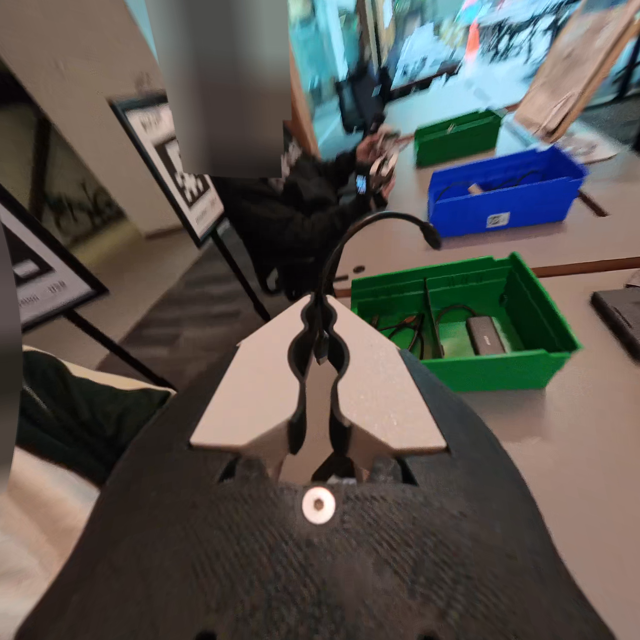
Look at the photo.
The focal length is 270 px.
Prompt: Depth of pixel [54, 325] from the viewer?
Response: 297.1 cm

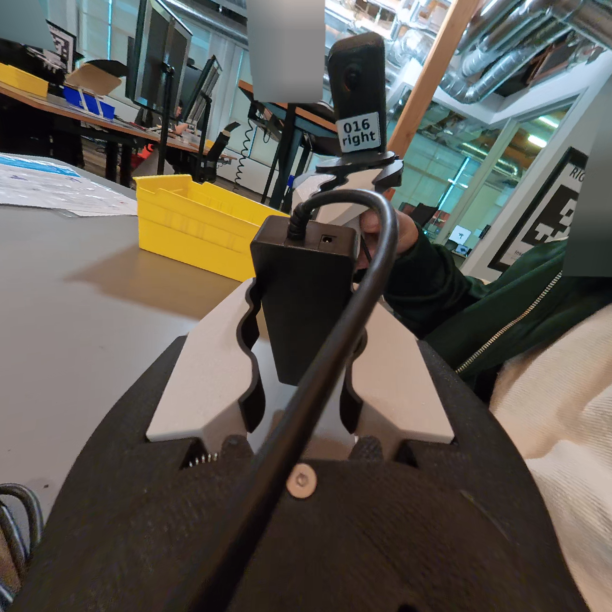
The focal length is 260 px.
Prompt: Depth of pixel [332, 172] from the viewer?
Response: 22.9 cm

